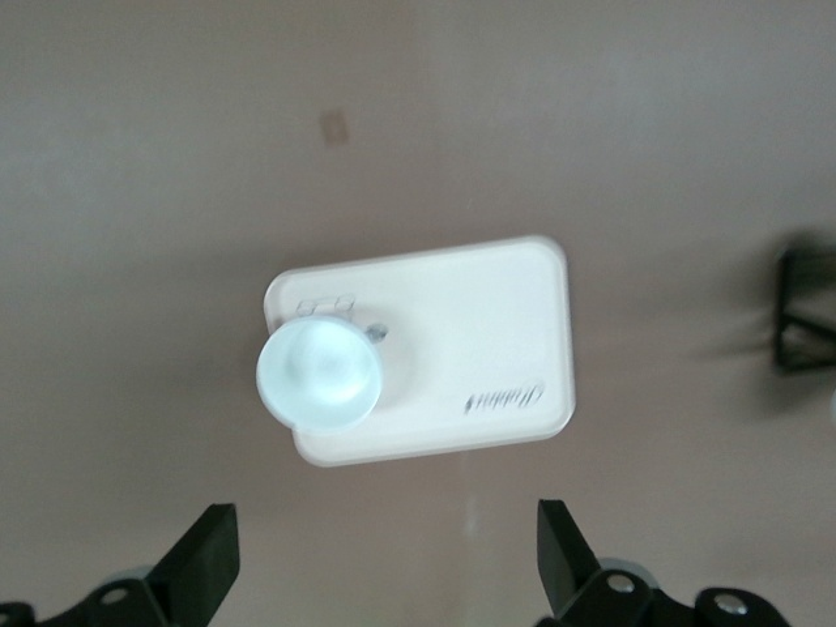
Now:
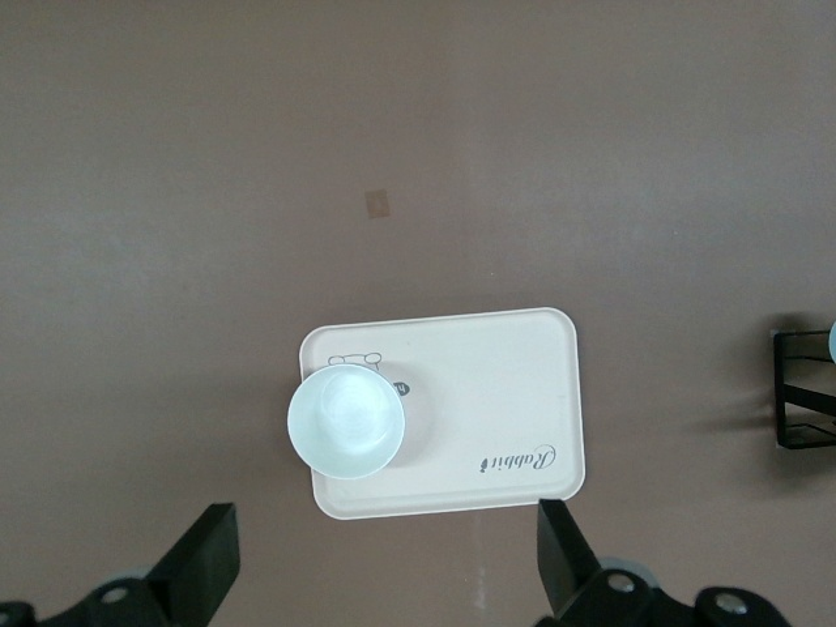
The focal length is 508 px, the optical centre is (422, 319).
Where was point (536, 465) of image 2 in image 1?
[523, 400]
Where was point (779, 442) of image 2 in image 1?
[778, 364]
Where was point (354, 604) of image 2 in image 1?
[348, 538]
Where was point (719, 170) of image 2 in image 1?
[736, 60]
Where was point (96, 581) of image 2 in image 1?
[94, 532]
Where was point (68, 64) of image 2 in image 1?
out of view
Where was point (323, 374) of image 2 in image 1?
[292, 327]
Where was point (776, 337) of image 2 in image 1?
[784, 259]
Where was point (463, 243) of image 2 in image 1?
[436, 168]
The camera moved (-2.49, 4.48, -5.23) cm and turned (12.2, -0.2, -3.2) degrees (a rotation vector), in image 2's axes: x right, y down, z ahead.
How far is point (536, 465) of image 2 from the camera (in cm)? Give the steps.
Same point in image 1: (523, 400)
Lens distortion: small
Without the rotation = (523, 400) rotated by (-12.2, 0.2, 3.2) degrees = (523, 523)
Shift in y = 523 - 465 = 58 px
Pixels from centre = 523 - 319 = 204 px
Depth = (focal length * move down - pixels from centre * move ahead) / shift = (508 * 4.48 - 204 * (-5.23)) / 58 = (2275.84 - (-1066.92)) / 58 = 3342.76 / 58 = 57.6 cm
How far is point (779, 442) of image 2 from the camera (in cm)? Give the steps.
Same point in image 1: (778, 364)
Lens distortion: small
Without the rotation = (778, 364) rotated by (-12.2, 0.2, 3.2) degrees = (791, 498)
Shift in y = 498 - 442 = 56 px
Pixels from centre = 498 - 319 = 179 px
Depth = (focal length * move down - pixels from centre * move ahead) / shift = (508 * 4.48 - 179 * (-5.23)) / 56 = (2275.84 - (-936.17)) / 56 = 3212.01 / 56 = 57.4 cm
